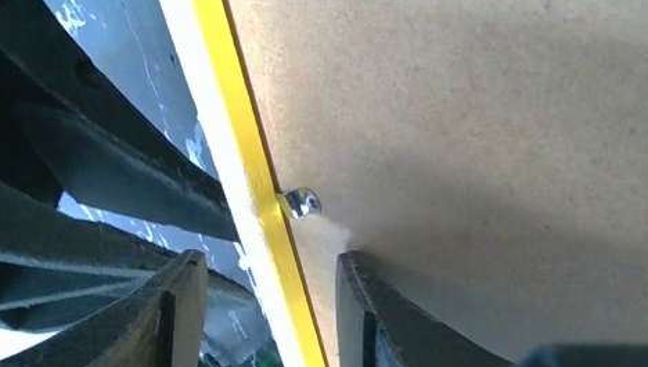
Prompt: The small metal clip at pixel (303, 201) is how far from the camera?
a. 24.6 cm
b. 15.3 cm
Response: b. 15.3 cm

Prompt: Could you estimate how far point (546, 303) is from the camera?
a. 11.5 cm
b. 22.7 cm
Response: a. 11.5 cm

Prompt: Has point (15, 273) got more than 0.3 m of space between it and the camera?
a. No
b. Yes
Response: a. No

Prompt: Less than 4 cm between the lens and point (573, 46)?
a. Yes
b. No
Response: b. No

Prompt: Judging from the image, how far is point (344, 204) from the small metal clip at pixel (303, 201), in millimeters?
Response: 13 mm

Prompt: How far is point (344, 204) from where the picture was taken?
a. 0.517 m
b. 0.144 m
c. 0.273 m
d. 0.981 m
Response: b. 0.144 m

